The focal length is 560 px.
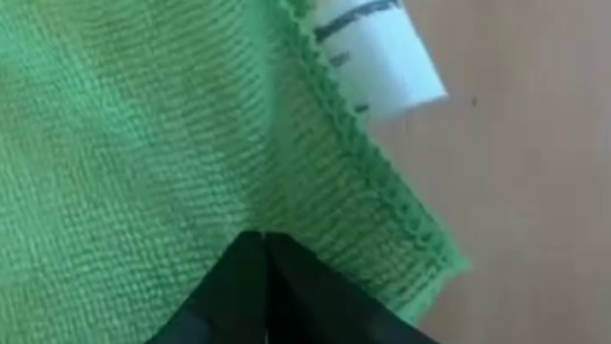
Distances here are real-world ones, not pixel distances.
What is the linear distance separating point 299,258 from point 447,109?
4.2 cm

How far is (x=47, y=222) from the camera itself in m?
0.104

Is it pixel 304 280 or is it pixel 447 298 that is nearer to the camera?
pixel 304 280

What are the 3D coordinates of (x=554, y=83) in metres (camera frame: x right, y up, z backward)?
(0.046, 0.017, -0.115)

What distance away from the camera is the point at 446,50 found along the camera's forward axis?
114 mm

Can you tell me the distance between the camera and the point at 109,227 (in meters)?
0.104

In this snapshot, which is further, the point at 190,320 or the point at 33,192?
the point at 33,192

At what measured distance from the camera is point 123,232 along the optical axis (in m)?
0.104

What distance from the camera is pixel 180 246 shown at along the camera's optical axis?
0.105 meters

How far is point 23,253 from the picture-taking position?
0.337ft

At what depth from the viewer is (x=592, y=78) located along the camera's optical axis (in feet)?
0.380

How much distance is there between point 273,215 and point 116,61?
44 mm

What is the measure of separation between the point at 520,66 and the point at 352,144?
0.037 m

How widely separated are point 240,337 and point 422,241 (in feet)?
0.149

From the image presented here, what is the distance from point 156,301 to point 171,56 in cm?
4.8

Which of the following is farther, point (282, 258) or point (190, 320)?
point (282, 258)

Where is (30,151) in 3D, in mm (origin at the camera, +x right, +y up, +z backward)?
(-55, 4, -105)

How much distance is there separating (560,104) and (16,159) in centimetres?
10.6

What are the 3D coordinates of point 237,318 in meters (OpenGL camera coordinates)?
(-0.009, -0.019, -0.073)

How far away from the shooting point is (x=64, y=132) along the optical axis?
105 mm

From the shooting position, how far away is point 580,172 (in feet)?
0.375
